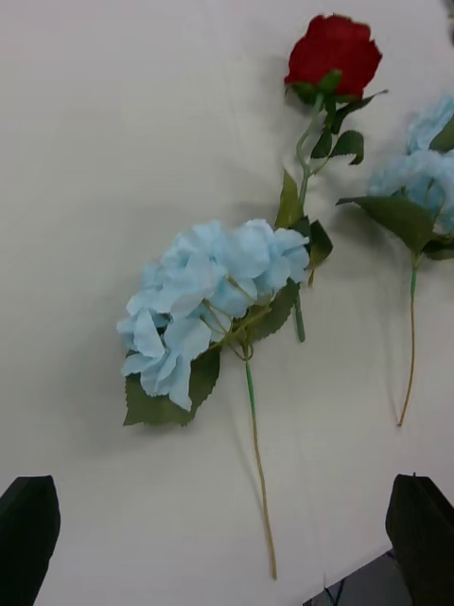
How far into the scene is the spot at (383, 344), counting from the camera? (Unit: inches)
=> 16
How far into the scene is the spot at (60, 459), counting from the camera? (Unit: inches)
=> 11
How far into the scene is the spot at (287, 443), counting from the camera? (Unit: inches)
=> 14
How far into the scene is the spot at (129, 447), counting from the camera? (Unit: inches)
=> 11
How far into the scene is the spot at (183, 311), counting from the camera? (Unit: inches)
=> 10
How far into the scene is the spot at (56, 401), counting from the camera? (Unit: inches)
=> 11
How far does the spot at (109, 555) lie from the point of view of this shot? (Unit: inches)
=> 11
